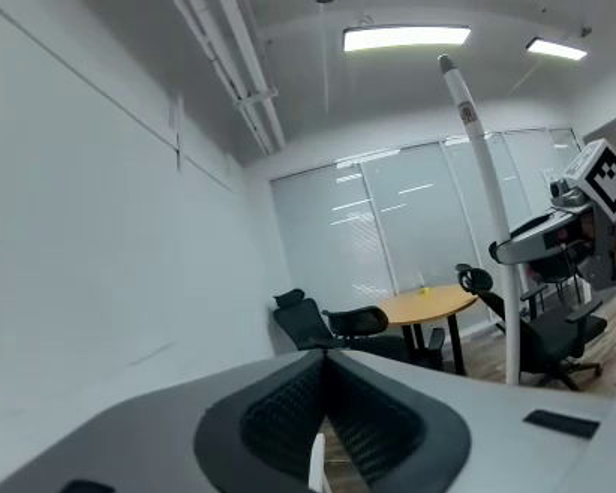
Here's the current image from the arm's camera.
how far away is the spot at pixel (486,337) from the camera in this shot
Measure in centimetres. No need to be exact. Looking through the camera, the spot at pixel (486,337) is about 199 centimetres away.
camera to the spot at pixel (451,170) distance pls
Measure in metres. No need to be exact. Relative to the camera, the spot at pixel (451,170) sits at a depth of 2.34 metres.
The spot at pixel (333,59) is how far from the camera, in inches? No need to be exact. From the lens, the spot at pixel (333,59) is about 93 inches away.
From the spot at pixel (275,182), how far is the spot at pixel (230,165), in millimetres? The Euclidean distance from the spot at pixel (275,182) to the spot at pixel (230,165) measures 556 millimetres.
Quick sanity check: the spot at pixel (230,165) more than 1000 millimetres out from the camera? yes
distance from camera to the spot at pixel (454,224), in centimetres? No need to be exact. In camera coordinates, the spot at pixel (454,224) has a depth of 230 centimetres.
